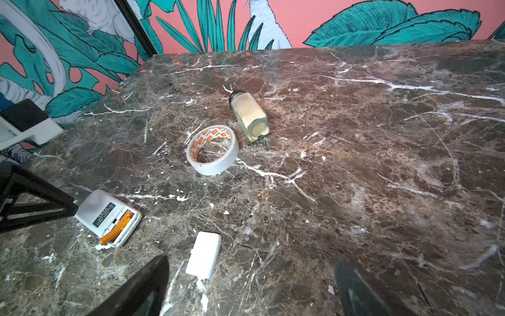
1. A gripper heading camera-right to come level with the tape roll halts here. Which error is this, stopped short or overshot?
Overshot.
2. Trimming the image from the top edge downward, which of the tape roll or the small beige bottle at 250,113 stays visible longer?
The tape roll.
